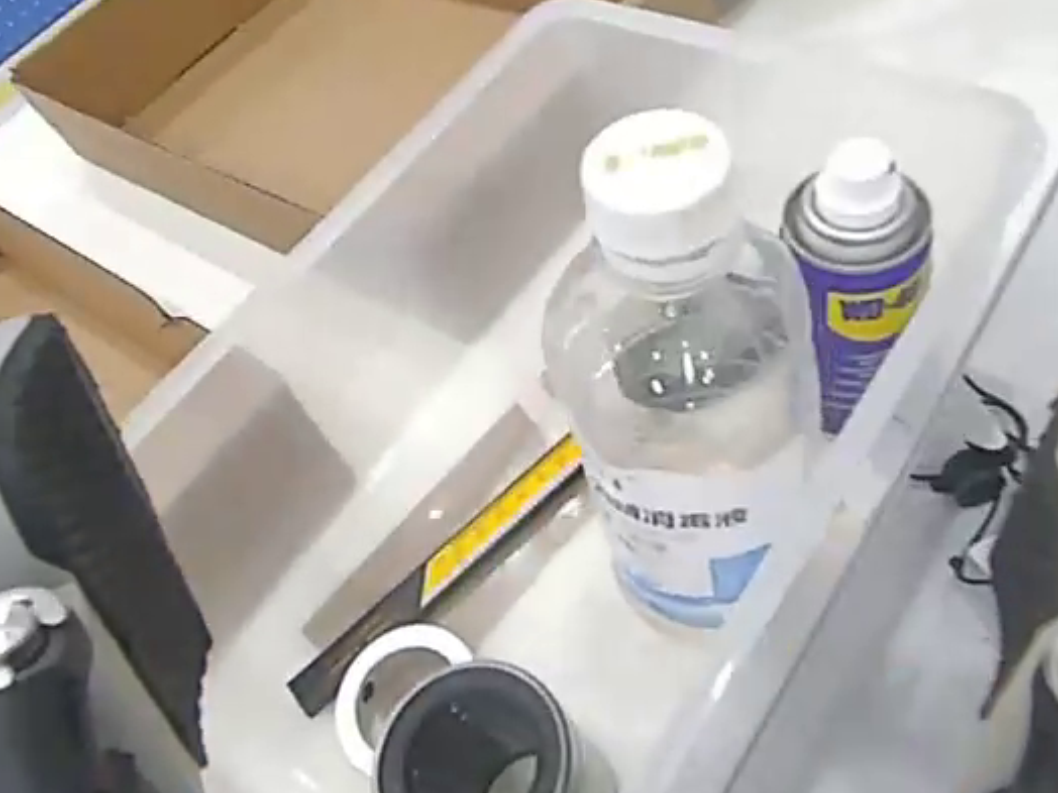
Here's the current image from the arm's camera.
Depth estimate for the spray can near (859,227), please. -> 27.0 cm.
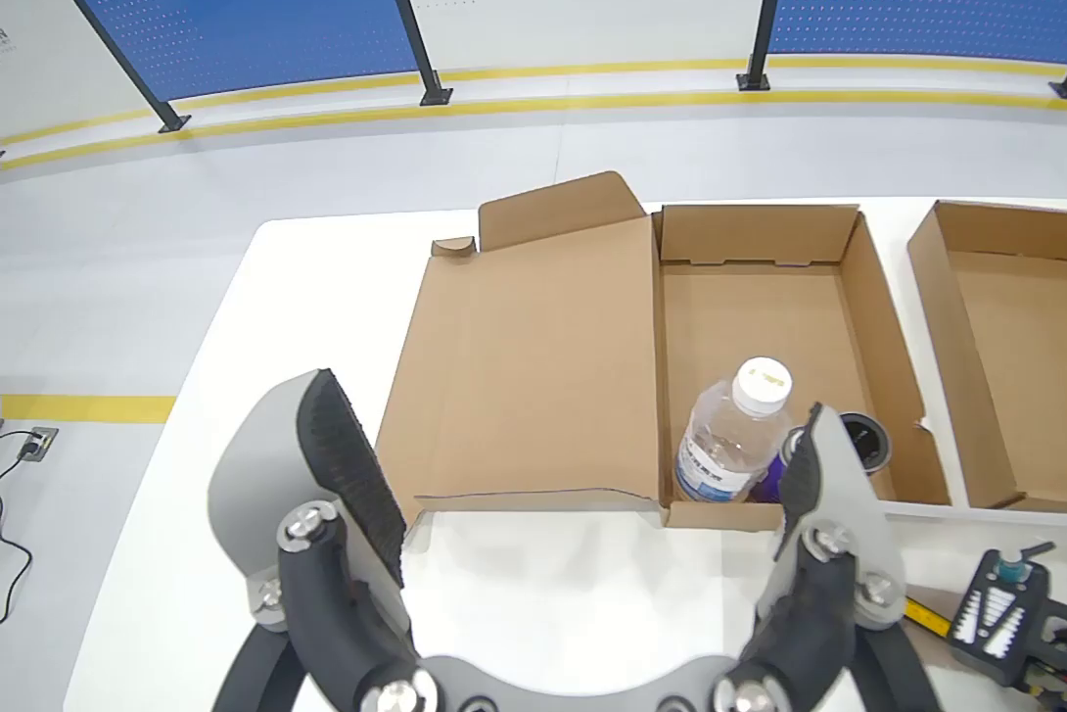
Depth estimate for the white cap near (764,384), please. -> 26.3 cm.
